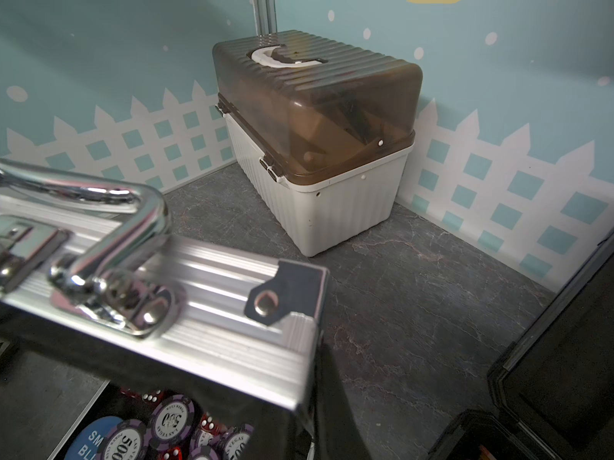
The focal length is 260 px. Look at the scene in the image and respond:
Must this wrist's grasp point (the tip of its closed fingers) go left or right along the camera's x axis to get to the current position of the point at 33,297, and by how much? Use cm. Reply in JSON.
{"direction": "left", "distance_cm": 8.0}

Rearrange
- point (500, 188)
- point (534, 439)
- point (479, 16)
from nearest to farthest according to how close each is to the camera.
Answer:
point (534, 439) → point (479, 16) → point (500, 188)

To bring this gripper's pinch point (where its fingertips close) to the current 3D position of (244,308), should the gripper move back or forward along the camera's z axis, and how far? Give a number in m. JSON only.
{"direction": "back", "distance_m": 0.018}

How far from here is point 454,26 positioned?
1.084ft

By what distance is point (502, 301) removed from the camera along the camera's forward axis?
0.332 m

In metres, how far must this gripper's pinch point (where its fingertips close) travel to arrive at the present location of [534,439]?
0.221

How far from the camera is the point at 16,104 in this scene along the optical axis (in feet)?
1.208

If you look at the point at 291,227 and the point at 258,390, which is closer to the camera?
the point at 258,390

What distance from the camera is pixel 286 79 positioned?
0.889 ft

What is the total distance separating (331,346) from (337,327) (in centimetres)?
2.4

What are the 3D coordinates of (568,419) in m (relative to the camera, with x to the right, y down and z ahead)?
(0.198, 0.133, 0.203)

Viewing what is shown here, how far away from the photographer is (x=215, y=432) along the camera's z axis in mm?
225

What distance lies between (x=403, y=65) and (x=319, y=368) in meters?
0.312

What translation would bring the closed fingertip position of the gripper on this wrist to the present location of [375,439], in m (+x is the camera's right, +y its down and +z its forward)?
(0.064, 0.131, 0.146)

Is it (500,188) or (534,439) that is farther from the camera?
(500,188)

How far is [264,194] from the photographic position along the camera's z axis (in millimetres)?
439

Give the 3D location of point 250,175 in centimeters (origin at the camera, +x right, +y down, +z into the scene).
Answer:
(-10.8, -9.7, 48.6)

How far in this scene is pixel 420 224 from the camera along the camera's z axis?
1.411ft

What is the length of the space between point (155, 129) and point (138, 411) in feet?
1.530

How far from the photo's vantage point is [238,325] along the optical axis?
0.246 feet

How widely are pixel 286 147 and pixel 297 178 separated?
3.5 centimetres

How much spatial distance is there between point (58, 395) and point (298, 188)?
1.078ft

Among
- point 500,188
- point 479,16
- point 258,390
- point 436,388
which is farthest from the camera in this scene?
point 500,188

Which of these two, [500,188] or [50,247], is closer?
[50,247]

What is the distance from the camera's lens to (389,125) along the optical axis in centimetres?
30.6

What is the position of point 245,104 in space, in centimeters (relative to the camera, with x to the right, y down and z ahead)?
(-8.6, -16.4, 35.6)

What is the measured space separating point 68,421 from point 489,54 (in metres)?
0.601
